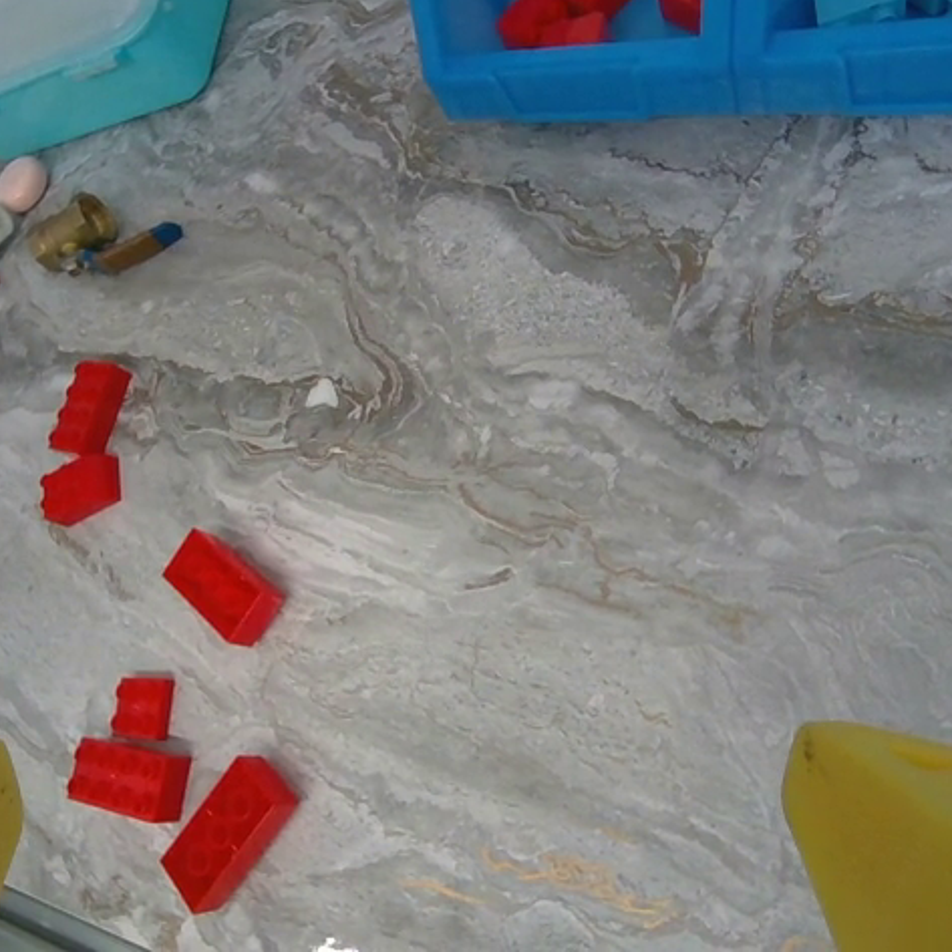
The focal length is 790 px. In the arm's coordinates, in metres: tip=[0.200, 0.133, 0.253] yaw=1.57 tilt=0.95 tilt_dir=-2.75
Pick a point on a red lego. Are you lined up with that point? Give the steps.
Red lego: pixel (244, 812)
Where the gripper would land, going straight down: (712, 789)
Error right in the image: about -0.198 m
Error up in the image: about -0.005 m
Image right, in the arm's axes = (cos(yaw), sin(yaw)) = (cos(1.57), sin(1.57)) = (0.001, 1.000)
Image up, in the arm's axes = (-sin(yaw), cos(yaw)) = (-1.000, 0.001)
Move = error right * image right + error up * image up = -0.198 * (0.001, 1.000) + (-0.005) * (-1.000, 0.001) = (0.005, -0.198) m
Target = tip + move = (0.200, 0.133) + (0.005, -0.198) = (0.205, -0.065) m
Length of the move = sqrt(0.005^2 + (-0.198)^2) = 0.198 m
Lined up (within 0.02 m)? 0.198 >= 0.02, so no
